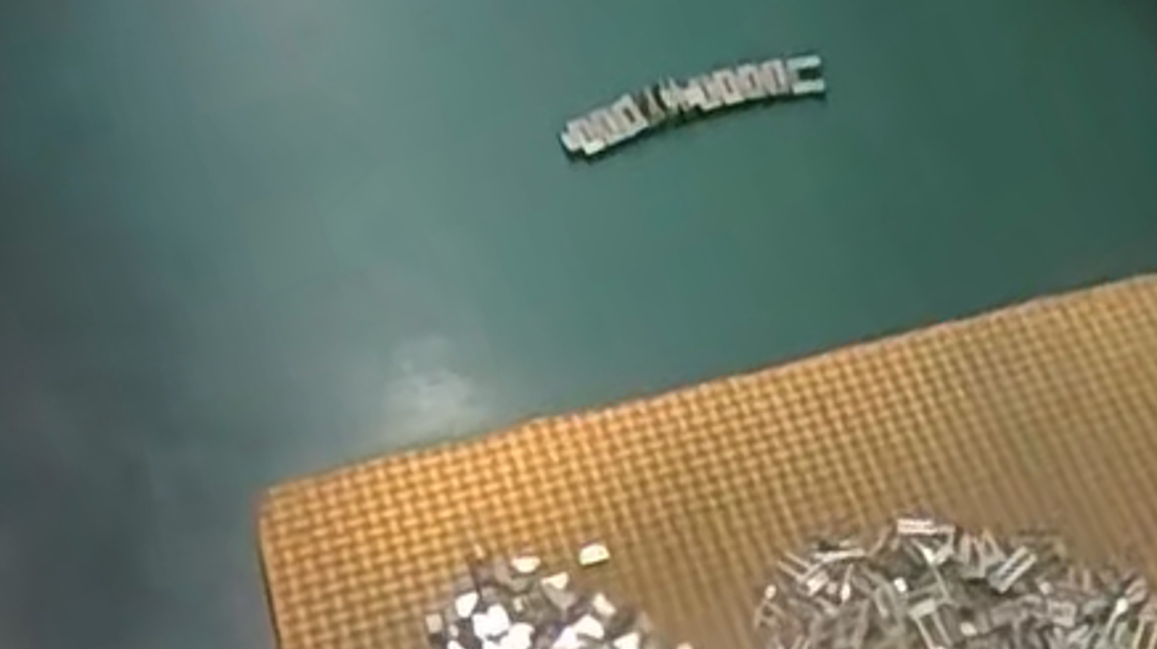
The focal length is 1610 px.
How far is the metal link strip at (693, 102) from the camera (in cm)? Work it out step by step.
Endpoints: (559, 141), (823, 66)
Actual size ≈ 7.7 cm
Apparent size = sqrt((823 - 559)^2 + (141 - 66)^2) = 274 px
Distance = focal length * actual size / apparent size = 1610 * 7.7 / 274 = 45.2 cm
